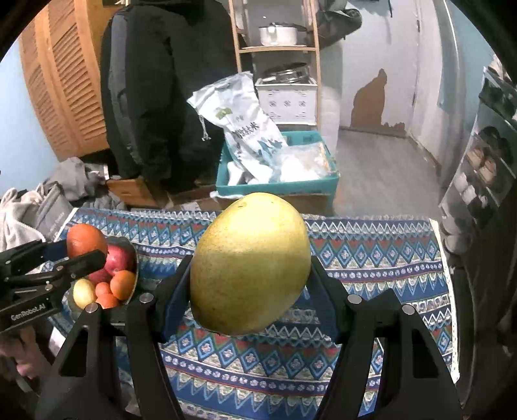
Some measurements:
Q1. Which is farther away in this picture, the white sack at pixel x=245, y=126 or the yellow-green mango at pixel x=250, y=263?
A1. The white sack.

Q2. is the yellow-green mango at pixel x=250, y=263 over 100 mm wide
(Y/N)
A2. N.

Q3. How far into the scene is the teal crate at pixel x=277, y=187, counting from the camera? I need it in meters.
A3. 0.535 m.

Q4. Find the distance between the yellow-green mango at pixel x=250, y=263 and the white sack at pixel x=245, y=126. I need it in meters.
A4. 0.573 m.

